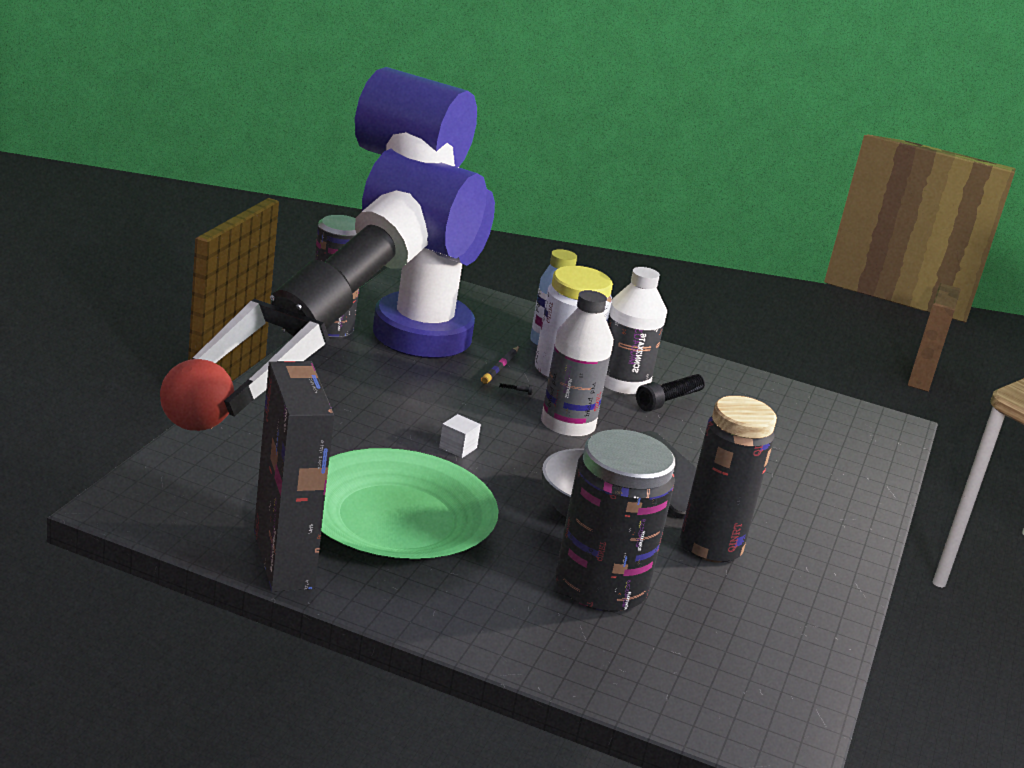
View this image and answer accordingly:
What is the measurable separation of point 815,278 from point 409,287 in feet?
10.305

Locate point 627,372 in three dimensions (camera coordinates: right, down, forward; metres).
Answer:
(0.130, -0.013, 1.677)

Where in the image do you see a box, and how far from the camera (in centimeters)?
(293, 474), 120.9 centimeters

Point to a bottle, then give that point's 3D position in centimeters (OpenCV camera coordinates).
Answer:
(635, 332), at (13.8, -5.7, 165.4)

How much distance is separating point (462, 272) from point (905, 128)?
138.5 centimetres

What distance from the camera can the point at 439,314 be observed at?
1.692 metres

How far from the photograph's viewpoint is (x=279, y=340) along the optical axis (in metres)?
3.720

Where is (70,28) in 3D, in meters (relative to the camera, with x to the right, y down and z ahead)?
(-1.301, -1.047, 4.374)

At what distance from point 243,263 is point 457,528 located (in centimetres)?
206.7

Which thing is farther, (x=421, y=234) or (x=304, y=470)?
(x=421, y=234)

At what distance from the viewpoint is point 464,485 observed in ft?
4.688

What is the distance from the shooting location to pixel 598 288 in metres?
1.638

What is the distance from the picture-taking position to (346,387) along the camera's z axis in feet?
5.251

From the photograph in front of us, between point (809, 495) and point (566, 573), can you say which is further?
point (809, 495)

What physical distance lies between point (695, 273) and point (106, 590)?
2350 mm

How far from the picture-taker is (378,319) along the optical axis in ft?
5.576

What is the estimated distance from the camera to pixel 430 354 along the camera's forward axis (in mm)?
1685

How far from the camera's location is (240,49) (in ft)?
14.370

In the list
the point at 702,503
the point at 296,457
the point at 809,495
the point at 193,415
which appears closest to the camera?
the point at 296,457
